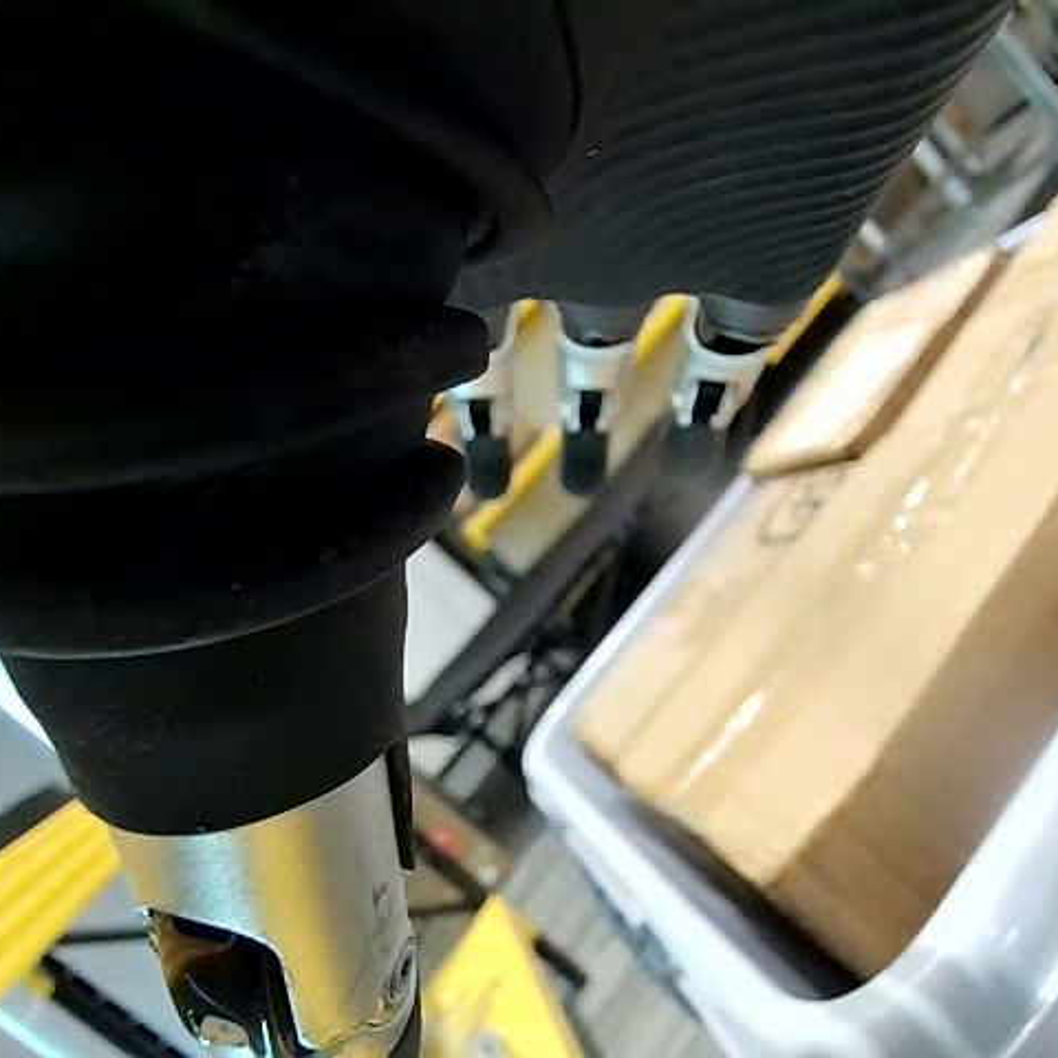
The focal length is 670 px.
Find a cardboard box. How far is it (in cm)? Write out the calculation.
Location: (878, 362)
Endpoints: (792, 470), (965, 256)
Size in pixels = √((965 - 792)² + (470 - 256)²) = 275 px
Real size ≈ 21.7 cm
Depth = focal length · real size / size in pixels = 670 · 21.7 / 275 = 52.9 cm
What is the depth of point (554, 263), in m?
0.09
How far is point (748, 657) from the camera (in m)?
0.33
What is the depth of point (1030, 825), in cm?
18.3
